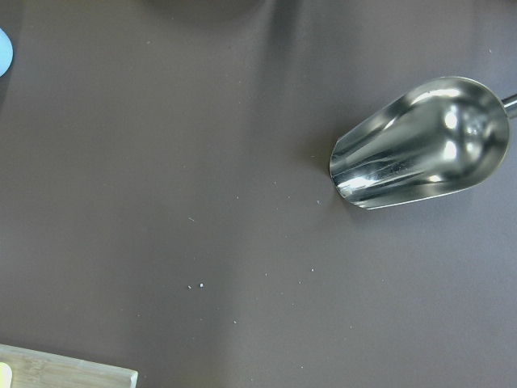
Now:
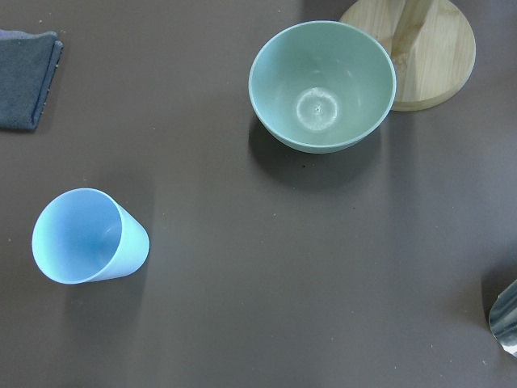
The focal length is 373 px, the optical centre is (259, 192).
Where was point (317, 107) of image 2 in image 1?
out of view
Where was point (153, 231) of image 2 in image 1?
[19, 43]
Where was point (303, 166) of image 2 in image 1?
out of view
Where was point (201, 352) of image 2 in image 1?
[55, 165]
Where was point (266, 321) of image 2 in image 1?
[123, 144]
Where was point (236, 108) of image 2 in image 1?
out of view
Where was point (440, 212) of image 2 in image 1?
[312, 63]
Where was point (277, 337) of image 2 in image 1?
[132, 159]
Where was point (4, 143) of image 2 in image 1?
out of view
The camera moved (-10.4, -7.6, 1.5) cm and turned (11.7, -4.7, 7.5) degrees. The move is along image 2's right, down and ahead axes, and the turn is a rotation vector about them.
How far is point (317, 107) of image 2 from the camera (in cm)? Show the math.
Same point in image 1: out of view, so can't triangulate
Depth ≈ 39.0 cm
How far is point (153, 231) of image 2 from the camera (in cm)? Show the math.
Same point in image 1: (19, 43)
Lens distortion: small
Without the rotation = (19, 43) rotated by (-11.7, 4.7, -7.5) degrees = (59, 157)
Parallax in x = 59 − 153 = -94 px
Pixels from centre = 59 − 259 = -200 px
Depth = (focal length × move right − pixels from centre × move ahead) / parallax = (373 × (-10.4) − (-200) × 1.5) / (-94) = (-3879.2 − (-300)) / (-94) = -3579.2 / (-94) = 38.1 cm
